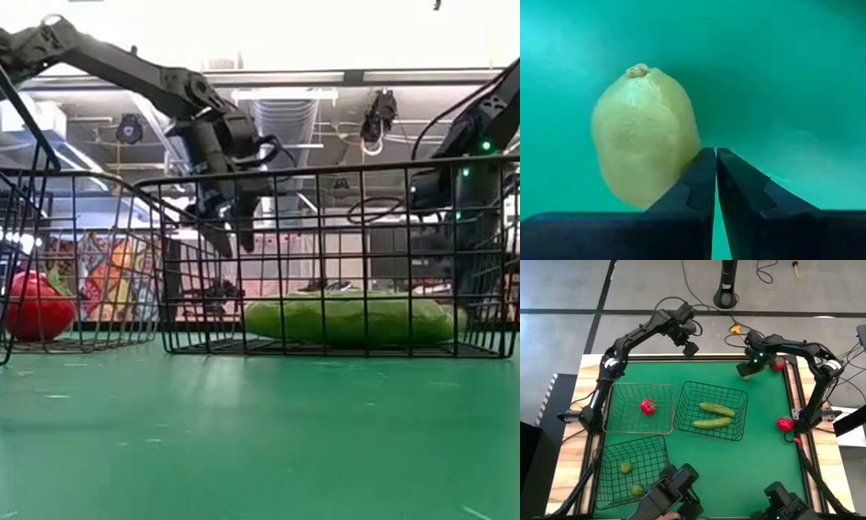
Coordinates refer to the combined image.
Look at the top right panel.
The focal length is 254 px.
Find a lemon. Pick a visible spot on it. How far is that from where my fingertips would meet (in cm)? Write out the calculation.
Where the fingertips would meet: at (720, 162), depth ≈ 10.9 cm
Lemon: at (646, 135), depth ≈ 10.3 cm
Ahead = object depth - fingertip depth = 10.3 - 10.9 = -0.6 cm
Right of the fingertips ≈ -3.1 cm
Down from the fingertips ≈ -1.2 cm
Distance = √(ahead² + right² + down²) = √((-0.6)² + (-3.1)² + (-1.2)²) = 3.4 cm
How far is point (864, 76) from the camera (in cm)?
12.3
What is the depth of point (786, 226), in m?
0.047
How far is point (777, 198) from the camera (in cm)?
6.4
